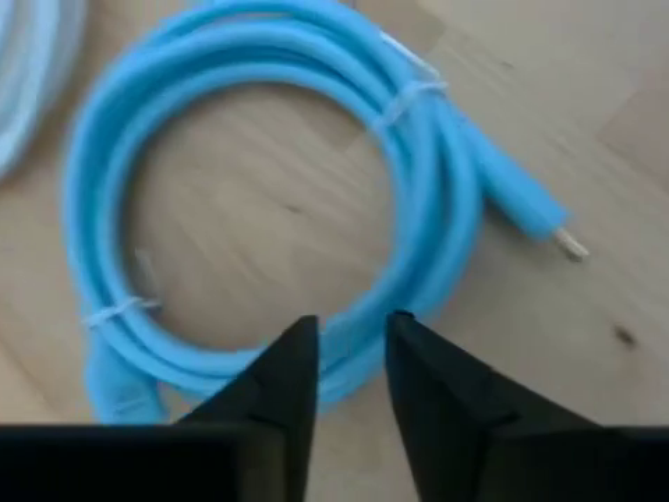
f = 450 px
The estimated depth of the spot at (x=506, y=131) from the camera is 0.133 m.
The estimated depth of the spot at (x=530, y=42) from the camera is 0.133 m.
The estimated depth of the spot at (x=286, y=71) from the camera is 0.137 m.
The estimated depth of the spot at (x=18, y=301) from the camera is 0.175 m.
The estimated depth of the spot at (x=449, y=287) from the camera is 0.121 m.
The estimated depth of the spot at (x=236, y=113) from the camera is 0.154 m.
